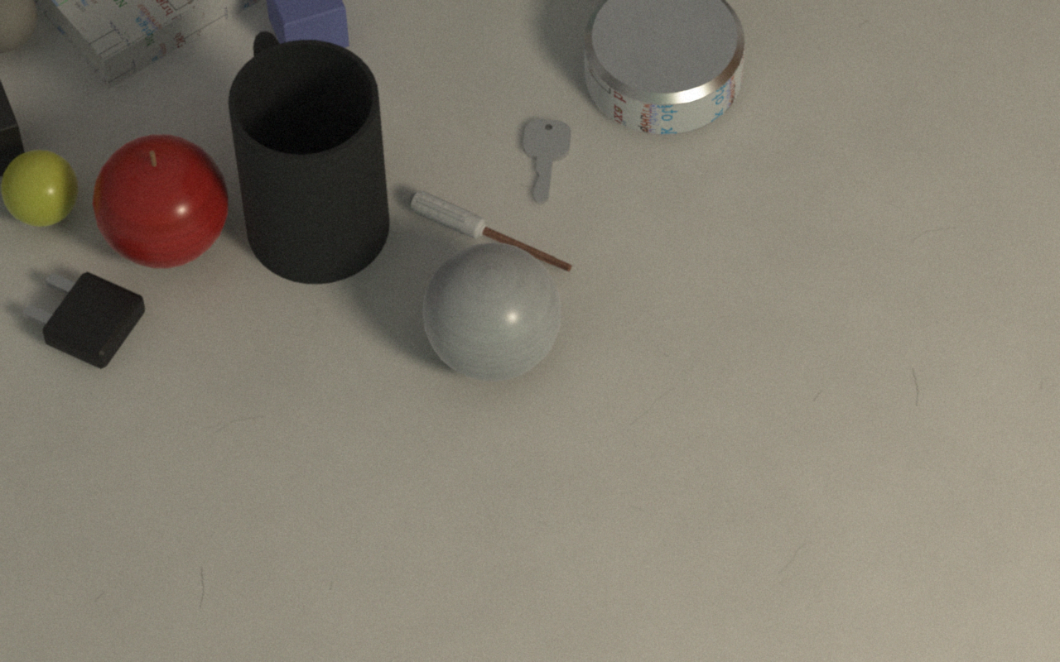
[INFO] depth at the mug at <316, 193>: 172 cm.
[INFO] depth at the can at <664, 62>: 182 cm.
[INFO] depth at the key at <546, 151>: 183 cm.
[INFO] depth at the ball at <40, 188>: 178 cm.
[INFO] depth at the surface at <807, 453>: 173 cm.
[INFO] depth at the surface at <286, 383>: 176 cm.
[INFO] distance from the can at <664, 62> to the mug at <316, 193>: 22 cm.
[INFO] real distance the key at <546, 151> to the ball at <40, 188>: 27 cm.
